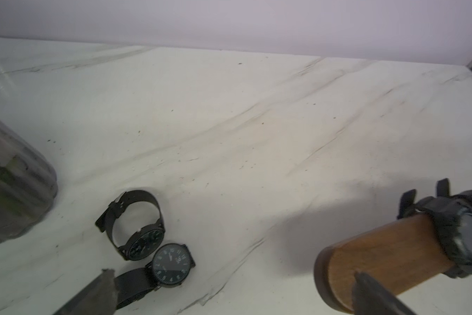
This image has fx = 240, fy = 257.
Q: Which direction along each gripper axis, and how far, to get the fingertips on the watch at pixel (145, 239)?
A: Left: 3.7 in, down: 3.8 in, forward: 4.6 in
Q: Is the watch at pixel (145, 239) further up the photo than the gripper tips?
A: Yes
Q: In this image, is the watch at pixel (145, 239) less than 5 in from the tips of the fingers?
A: No
